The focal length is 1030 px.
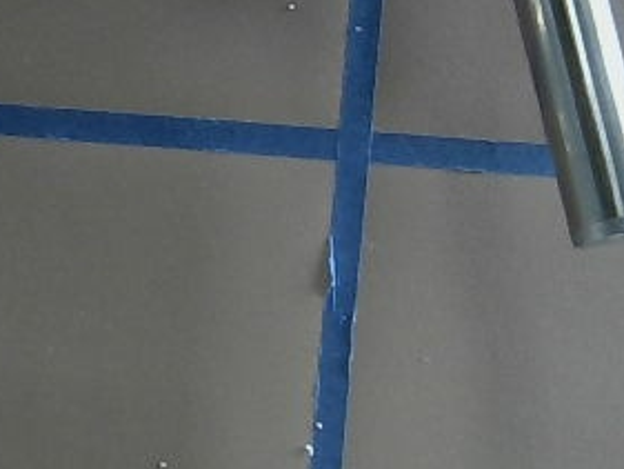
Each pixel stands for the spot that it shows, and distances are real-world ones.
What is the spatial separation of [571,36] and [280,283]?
0.454 ft

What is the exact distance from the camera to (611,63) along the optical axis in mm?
208

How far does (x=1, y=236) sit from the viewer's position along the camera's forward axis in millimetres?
321

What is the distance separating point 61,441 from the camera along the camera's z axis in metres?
0.323

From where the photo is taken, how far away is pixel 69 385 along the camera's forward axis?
32.3cm

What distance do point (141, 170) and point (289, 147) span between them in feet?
0.154

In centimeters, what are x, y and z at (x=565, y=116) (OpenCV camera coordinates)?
(5.1, -2.4, 20.9)

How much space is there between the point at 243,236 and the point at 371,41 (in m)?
0.072

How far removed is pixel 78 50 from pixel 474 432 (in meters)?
0.171

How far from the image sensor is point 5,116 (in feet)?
1.049

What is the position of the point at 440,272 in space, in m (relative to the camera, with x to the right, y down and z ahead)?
(0.040, 0.012, 0.319)

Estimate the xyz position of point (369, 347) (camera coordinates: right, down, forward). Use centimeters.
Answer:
(1.8, 3.5, 32.0)

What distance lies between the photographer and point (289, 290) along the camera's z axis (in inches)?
12.61

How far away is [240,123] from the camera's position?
318mm

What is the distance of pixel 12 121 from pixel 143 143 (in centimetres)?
4.2

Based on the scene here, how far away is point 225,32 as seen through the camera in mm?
318

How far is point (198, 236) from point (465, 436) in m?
0.104

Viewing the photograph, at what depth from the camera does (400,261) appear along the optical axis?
1.048ft
